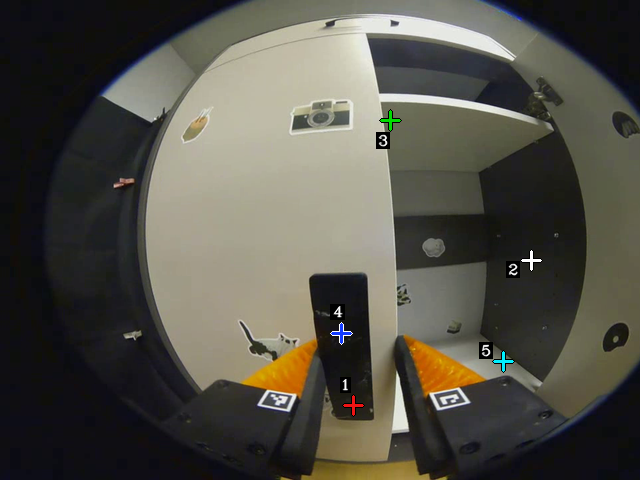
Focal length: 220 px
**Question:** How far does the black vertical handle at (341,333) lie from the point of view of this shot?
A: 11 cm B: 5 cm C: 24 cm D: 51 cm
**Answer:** A

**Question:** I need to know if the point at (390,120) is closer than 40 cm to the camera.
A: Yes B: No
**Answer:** A

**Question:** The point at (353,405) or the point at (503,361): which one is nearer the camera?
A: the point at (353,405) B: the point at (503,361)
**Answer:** A

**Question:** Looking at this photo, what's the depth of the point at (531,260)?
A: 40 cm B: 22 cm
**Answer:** B

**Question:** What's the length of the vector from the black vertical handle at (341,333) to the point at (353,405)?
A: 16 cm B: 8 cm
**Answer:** B

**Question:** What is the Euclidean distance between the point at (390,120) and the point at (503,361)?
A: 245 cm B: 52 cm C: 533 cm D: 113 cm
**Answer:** B

